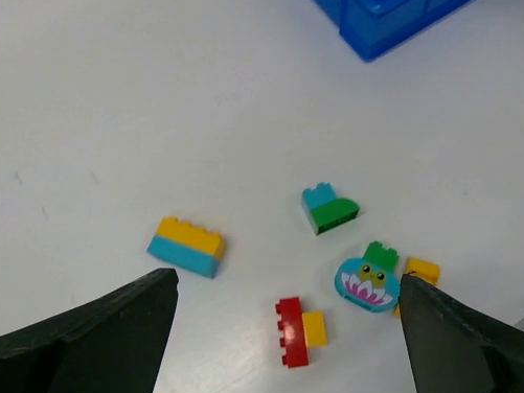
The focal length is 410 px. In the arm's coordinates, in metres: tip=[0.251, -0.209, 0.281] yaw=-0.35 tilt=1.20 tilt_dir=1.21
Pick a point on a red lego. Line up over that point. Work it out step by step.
Red lego: pixel (289, 307)
Spot straight below the gripper: (289, 335)
Error right in the image ≈ -0.001 m
Error up in the image ≈ 0.024 m
Image right, in the arm's axes = (cos(yaw), sin(yaw)) = (cos(-0.35), sin(-0.35)) = (0.939, -0.343)
Image up, in the arm's axes = (-sin(yaw), cos(yaw)) = (0.343, 0.939)
Move = error right * image right + error up * image up = -0.001 * (0.939, -0.343) + 0.024 * (0.343, 0.939) = (0.007, 0.023) m
Target = tip + move = (0.251, -0.209) + (0.007, 0.023) = (0.258, -0.186) m
Distance to move = sqrt(0.007^2 + 0.023^2) = 0.024 m
Lined up before moving (within 0.02 m)? 0.024 >= 0.02, so no
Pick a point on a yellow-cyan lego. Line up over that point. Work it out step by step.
Yellow-cyan lego: pixel (191, 236)
Spot straight below the gripper: (289, 335)
Error right in the image ≈ -0.097 m
Error up in the image ≈ 0.092 m
Image right, in the arm's axes = (cos(yaw), sin(yaw)) = (cos(-0.35), sin(-0.35)) = (0.939, -0.343)
Image up, in the arm's axes = (-sin(yaw), cos(yaw)) = (0.343, 0.939)
Move = error right * image right + error up * image up = -0.097 * (0.939, -0.343) + 0.092 * (0.343, 0.939) = (-0.060, 0.120) m
Target = tip + move = (0.251, -0.209) + (-0.060, 0.120) = (0.191, -0.089) m
Distance to move = sqrt((-0.060)^2 + 0.120^2) = 0.134 m
Lined up before moving (within 0.02 m)? 0.134 >= 0.02, so no
